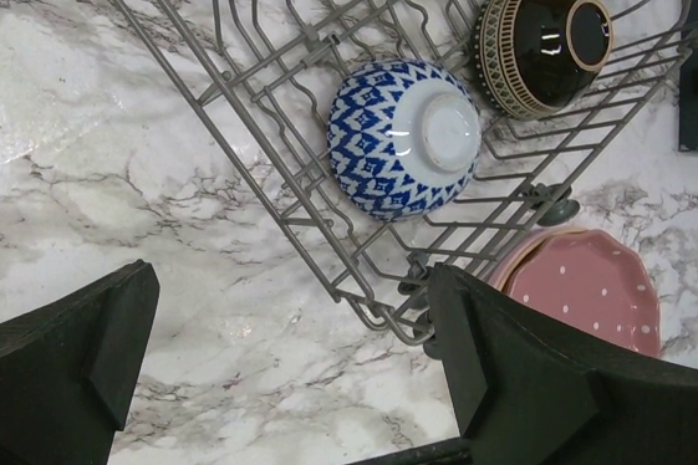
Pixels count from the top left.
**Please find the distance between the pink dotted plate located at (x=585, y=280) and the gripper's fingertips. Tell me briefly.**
Close to 36.7 cm.

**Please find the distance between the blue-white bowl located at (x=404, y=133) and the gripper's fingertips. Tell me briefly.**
Close to 17.5 cm.

